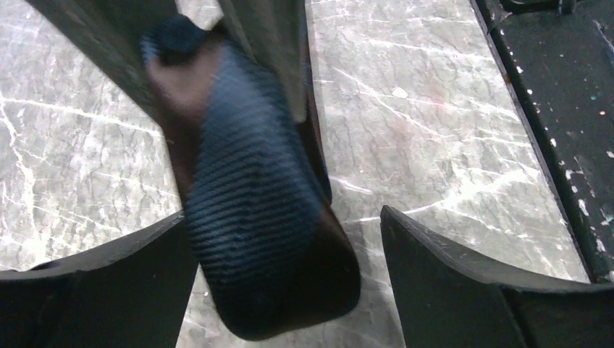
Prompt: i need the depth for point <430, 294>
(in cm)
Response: 9.1 cm.

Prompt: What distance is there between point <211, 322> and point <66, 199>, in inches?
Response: 5.6 in.

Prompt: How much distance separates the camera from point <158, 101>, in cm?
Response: 6.2 cm.

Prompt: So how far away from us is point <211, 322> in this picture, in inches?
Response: 6.8 in.

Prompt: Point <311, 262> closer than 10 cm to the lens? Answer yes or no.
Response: Yes.

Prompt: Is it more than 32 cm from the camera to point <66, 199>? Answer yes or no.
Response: No.

